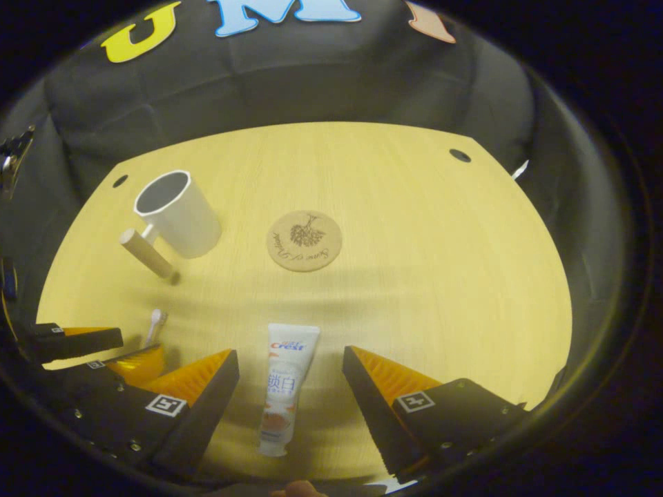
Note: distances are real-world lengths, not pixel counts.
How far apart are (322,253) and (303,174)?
16.1cm

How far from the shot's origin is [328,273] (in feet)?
0.746

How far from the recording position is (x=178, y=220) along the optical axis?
0.559 ft

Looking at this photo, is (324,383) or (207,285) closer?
(324,383)

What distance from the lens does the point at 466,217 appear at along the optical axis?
0.283 metres

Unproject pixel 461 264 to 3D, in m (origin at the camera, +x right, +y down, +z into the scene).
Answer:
(0.162, 0.021, 0.238)

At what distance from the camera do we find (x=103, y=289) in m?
0.184

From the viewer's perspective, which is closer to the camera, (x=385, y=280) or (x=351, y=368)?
(x=351, y=368)

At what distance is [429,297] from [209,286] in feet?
0.773

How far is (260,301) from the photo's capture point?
20.3cm

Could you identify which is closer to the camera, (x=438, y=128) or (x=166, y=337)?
(x=166, y=337)

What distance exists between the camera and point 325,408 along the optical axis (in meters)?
0.147

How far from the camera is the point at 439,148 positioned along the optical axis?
0.401 meters

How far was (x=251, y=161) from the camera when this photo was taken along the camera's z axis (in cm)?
34.0

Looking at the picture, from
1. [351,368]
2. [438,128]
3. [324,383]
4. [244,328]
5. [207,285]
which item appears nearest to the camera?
[351,368]

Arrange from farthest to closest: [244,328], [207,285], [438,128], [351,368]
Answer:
[438,128]
[207,285]
[244,328]
[351,368]

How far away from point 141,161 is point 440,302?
70.1 cm

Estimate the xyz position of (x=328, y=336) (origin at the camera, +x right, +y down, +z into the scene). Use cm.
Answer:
(0.0, 9.1, 18.8)

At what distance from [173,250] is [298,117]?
1.568ft

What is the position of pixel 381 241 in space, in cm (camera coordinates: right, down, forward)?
(5.9, -1.0, 25.5)

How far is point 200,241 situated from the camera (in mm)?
212

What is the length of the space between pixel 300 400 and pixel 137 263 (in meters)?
0.280

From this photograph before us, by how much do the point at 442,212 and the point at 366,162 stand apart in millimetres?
159
